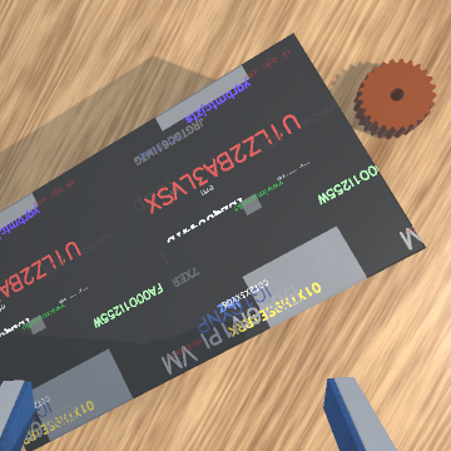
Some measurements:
[request] Shift the hand to face the box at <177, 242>: how much over and up or down (centimetres)?
[reply] 0.1 cm to the left, 1.8 cm up
[request] To get my fingers lined up with the gear, which way and how far do I move sideways?
(a) 11.3 cm to the left
(b) 11.3 cm to the right
[reply] (b) 11.3 cm to the right
[request] The gripper tips — how far from the surface at <249, 283>?
(a) 5.7 cm
(b) 12.0 cm
(c) 25.1 cm
[reply] (a) 5.7 cm
[request] Robot, how far forward along the gripper's pointing direction is the box from your fingertips?
(a) 0.8 cm
(b) 3.2 cm
(c) 1.6 cm
(d) 6.2 cm
[reply] (d) 6.2 cm
[request] Along the gripper's pointing direction, how far is the fingertip plane from the gear?
(a) 6.8 cm
(b) 14.7 cm
[reply] (b) 14.7 cm
